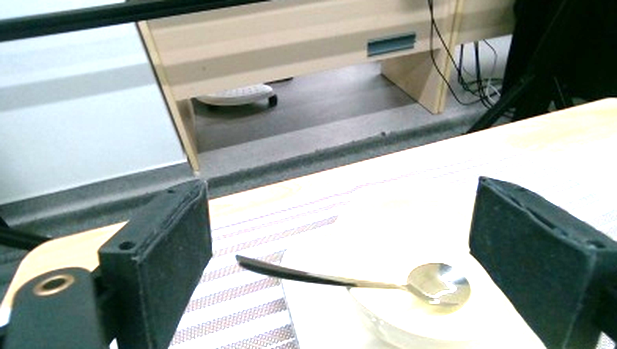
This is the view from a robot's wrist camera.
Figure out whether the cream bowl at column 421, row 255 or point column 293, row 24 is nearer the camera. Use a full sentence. Comparing point column 293, row 24 with the cream bowl at column 421, row 255, the nearer to the camera is the cream bowl at column 421, row 255.
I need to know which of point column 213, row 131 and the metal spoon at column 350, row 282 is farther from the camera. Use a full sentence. Of point column 213, row 131 and the metal spoon at column 350, row 282, the more remote from the camera is point column 213, row 131.
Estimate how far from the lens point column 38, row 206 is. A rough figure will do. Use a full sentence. Measured from the camera, point column 38, row 206 is 128 cm away.
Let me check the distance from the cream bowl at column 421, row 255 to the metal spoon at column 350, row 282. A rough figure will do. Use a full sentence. Measured in 3D, the distance from the cream bowl at column 421, row 255 to the metal spoon at column 350, row 282 is 10 cm.
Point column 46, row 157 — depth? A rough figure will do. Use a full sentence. Relative to the camera, point column 46, row 157 sits at a depth of 121 cm.
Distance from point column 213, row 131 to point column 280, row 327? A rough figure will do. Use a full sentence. Point column 280, row 327 and point column 213, row 131 are 152 cm apart.
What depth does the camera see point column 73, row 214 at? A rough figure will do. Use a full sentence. Point column 73, row 214 appears at a camera distance of 124 cm.
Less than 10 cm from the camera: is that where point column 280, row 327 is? no
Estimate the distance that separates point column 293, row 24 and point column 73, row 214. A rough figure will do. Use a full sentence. The estimated distance from point column 73, row 214 to point column 293, row 24 is 106 cm.
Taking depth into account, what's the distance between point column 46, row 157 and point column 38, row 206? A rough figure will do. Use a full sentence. The estimated distance from point column 38, row 206 to point column 46, row 157 is 21 cm.
